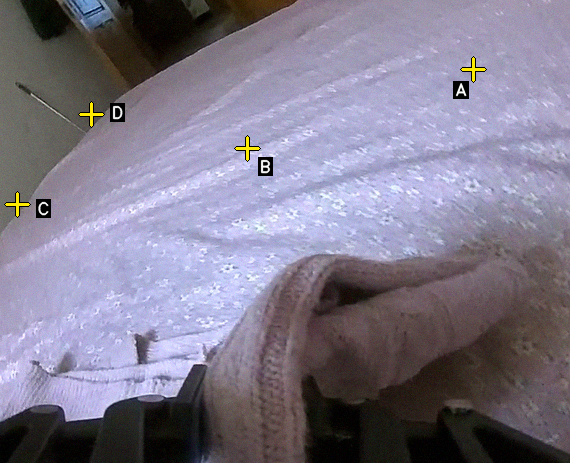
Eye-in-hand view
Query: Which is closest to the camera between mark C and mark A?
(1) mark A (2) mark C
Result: (1) mark A
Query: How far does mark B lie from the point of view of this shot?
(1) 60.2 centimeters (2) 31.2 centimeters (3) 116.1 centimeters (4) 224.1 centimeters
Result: (1) 60.2 centimeters
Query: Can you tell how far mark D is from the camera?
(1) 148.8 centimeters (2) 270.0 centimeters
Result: (2) 270.0 centimeters
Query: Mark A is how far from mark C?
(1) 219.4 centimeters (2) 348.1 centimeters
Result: (1) 219.4 centimeters
